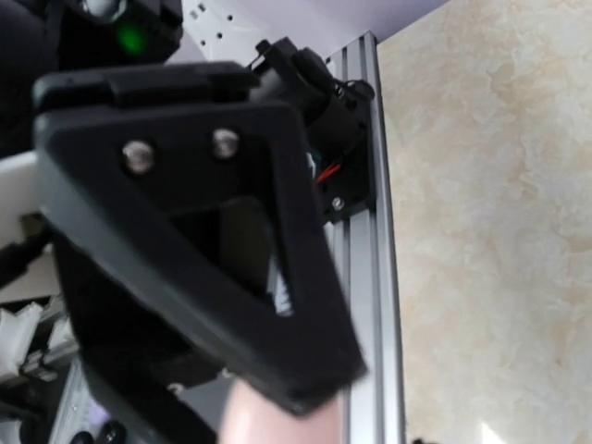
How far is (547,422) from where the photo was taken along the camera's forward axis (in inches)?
9.41

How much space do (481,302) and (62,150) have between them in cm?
29.2

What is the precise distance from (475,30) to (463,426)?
401 millimetres

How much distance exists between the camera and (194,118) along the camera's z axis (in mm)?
108

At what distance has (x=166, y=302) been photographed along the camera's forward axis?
0.270 feet

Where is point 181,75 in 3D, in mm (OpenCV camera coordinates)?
(-29, -40, 122)

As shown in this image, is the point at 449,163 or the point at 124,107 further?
the point at 449,163

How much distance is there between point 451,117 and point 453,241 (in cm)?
14.0

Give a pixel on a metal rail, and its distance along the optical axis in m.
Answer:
(370, 277), 0.393 m

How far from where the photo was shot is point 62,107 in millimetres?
108

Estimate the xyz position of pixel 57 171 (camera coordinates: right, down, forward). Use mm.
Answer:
(-48, -10, 90)

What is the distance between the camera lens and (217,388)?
44.7 centimetres

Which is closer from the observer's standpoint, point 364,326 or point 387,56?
point 364,326

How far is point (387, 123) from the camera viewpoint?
0.494 m

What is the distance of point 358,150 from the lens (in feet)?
1.575

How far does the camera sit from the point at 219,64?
134mm

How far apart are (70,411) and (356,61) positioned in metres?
0.649

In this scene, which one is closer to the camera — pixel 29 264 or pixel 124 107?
pixel 124 107
